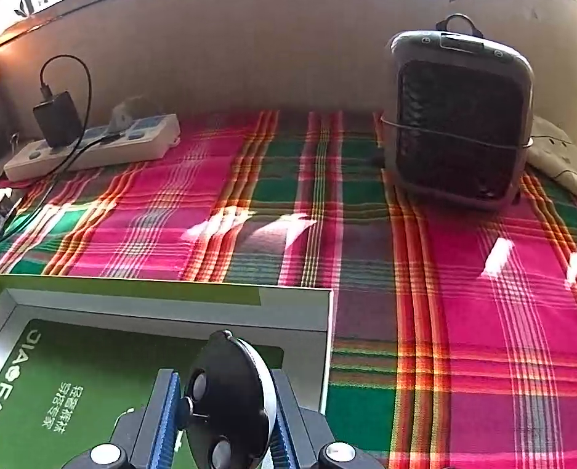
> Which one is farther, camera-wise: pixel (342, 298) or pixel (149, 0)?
pixel (149, 0)
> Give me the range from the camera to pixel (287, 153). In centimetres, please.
37.9
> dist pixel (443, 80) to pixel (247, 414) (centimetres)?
24.8
